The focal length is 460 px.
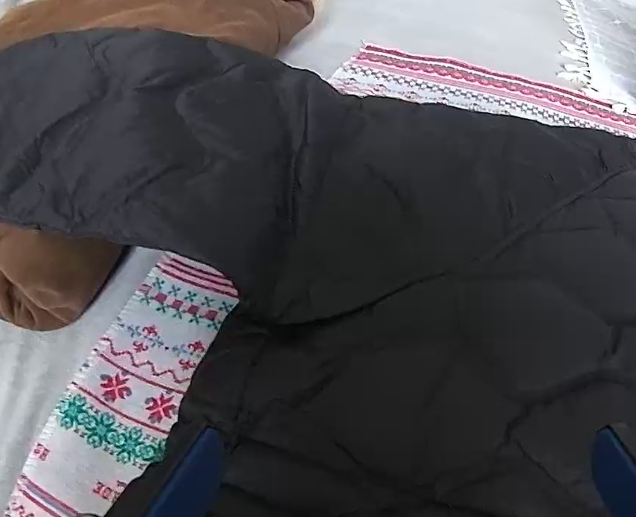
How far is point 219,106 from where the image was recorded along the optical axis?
0.24 meters

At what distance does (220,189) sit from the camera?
0.21 meters

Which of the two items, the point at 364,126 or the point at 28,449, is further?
the point at 364,126

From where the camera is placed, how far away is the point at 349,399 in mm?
169

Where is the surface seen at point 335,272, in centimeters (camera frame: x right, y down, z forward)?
(0.8, 0.6, 21.0)

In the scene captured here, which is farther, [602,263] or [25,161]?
[602,263]

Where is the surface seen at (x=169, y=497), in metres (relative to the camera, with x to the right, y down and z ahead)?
(-0.032, 0.047, 0.081)

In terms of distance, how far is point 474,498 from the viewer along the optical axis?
139 millimetres

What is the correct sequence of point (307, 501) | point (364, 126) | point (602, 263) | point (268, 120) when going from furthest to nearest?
1. point (364, 126)
2. point (268, 120)
3. point (602, 263)
4. point (307, 501)

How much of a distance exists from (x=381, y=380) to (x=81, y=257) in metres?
0.16

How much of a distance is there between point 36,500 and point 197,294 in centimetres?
13.6

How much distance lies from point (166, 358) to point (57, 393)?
0.06 metres

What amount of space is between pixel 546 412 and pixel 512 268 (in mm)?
79

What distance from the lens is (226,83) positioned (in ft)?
0.83

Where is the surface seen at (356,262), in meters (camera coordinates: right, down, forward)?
(0.018, 0.002, 0.215)

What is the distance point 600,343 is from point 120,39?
0.31m

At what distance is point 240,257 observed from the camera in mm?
197

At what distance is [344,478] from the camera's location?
0.488 ft

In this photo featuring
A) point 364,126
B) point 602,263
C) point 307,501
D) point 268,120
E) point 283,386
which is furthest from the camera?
point 364,126

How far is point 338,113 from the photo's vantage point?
29.7cm

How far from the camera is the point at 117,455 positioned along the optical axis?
0.18 metres

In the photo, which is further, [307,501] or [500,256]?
[500,256]

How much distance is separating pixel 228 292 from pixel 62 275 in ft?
0.30
